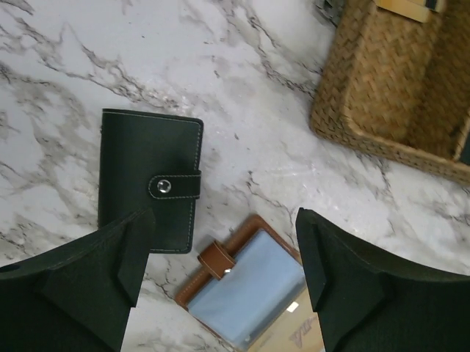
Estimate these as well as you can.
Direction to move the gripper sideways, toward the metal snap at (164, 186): left.
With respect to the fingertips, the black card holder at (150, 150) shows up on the left side of the frame.
